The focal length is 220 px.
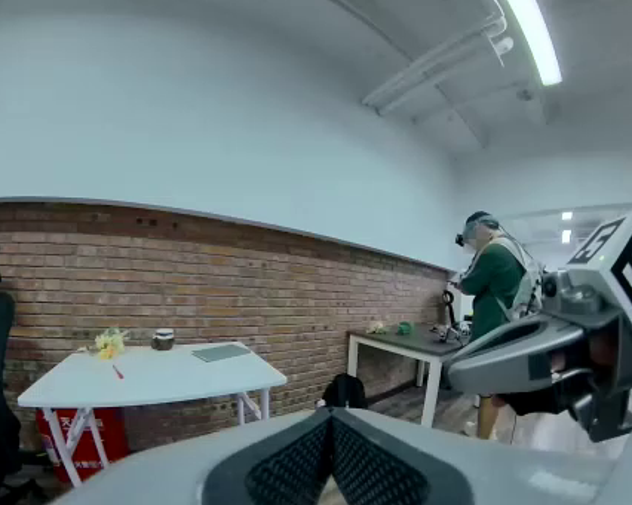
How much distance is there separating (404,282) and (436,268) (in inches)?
28.42

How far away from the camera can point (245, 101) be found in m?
1.352

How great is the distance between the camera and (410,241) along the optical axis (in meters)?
2.096

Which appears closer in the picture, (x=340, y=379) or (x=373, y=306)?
(x=340, y=379)

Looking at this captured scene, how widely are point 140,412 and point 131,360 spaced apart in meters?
0.559

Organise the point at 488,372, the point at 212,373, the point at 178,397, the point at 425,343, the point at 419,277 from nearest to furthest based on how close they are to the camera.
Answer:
1. the point at 488,372
2. the point at 178,397
3. the point at 212,373
4. the point at 425,343
5. the point at 419,277

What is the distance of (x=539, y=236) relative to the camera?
222.7cm

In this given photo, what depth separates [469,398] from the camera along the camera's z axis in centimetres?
171.8

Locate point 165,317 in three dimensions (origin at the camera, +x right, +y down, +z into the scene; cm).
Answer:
(-82.1, 31.7, 106.5)

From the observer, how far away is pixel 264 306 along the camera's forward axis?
1383mm

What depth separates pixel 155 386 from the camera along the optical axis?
1.653 ft

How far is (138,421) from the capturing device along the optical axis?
2.806ft

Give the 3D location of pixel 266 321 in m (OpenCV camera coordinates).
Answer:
(-0.323, 0.432, 1.369)

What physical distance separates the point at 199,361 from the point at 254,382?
1.005ft

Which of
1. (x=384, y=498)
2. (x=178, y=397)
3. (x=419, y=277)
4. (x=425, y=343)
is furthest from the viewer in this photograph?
(x=419, y=277)

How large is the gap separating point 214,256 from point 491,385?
1.364 metres

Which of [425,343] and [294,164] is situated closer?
[425,343]

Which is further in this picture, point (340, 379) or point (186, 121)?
point (340, 379)

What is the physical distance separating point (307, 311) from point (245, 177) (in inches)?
37.54

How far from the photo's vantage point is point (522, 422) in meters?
1.110

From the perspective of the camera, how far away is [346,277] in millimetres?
1777

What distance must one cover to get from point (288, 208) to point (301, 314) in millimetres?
710

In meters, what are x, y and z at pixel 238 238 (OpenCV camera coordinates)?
(-0.474, -0.093, 1.360)
